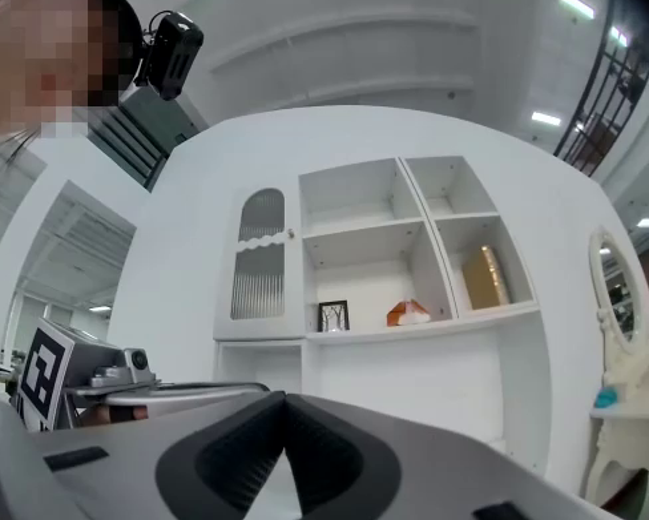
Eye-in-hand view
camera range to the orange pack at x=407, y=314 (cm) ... 48.3
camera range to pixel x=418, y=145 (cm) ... 106.0
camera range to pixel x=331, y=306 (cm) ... 73.2
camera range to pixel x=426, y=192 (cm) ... 89.6
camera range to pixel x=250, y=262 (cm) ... 61.2
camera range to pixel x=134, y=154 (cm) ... 150.8
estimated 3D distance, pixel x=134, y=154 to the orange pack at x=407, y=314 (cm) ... 278.6
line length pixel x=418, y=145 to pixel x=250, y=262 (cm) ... 110.5
